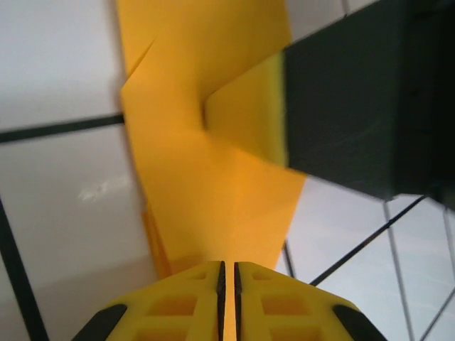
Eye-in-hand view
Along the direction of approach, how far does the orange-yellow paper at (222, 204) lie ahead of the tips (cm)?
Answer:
approx. 3.0 cm
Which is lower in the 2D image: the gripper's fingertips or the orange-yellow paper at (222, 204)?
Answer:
the gripper's fingertips
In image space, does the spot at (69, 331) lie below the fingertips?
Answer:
yes
